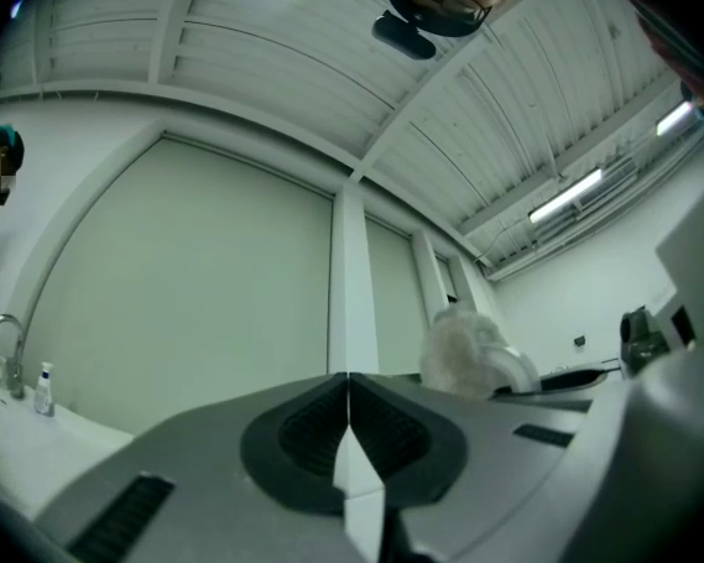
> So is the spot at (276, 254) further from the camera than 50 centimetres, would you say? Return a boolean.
true
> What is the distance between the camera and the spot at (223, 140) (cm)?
107.9 centimetres or so.
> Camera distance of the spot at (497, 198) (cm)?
I'd say 212.9 centimetres.
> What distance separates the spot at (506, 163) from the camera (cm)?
I'd say 167.3 centimetres.
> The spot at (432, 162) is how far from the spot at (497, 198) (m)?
Roughly 1.245 metres.
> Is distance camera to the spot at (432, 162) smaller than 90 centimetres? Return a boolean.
false
